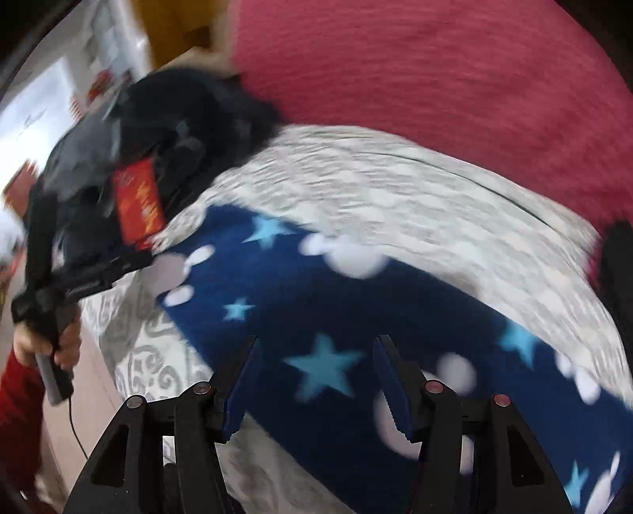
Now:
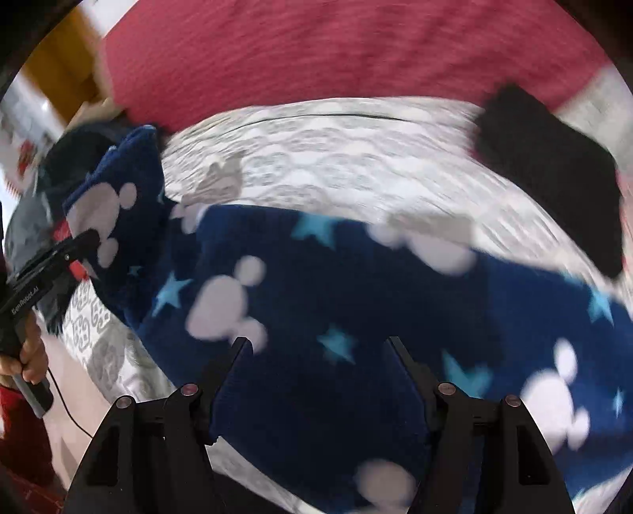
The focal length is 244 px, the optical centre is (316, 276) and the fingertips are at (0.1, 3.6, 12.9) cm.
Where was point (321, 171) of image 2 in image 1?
[488, 255]
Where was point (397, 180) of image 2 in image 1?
[544, 288]
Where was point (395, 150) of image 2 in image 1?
[546, 258]
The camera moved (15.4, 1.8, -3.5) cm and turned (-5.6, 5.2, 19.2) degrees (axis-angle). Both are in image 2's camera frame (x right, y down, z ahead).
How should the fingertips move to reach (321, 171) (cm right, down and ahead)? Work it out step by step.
In image 1: (488, 255)
Lens distortion: too large to triangulate
Depth by eye ~ 28.0 cm
Right of the camera ~ 0.5 cm
Down from the camera ~ -12.9 cm
Offset = (right, down, depth) - fingertips = (0.5, -12.9, 28.0) - (0.1, 3.6, 12.9) = (0.4, -16.5, 15.1) cm
Would the fingertips close on that exact spot? no
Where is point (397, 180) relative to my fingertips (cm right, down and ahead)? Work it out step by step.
In image 1: (544, 288)
Lens distortion: too large to triangulate
Depth by eye ~ 25.1 cm
Right of the camera ~ 9.2 cm
Down from the camera ~ -11.0 cm
Offset = (right, down, depth) - fingertips = (9.2, -11.0, 25.1) - (0.1, 3.6, 12.9) = (9.1, -14.6, 12.2) cm
Would the fingertips close on that exact spot? no
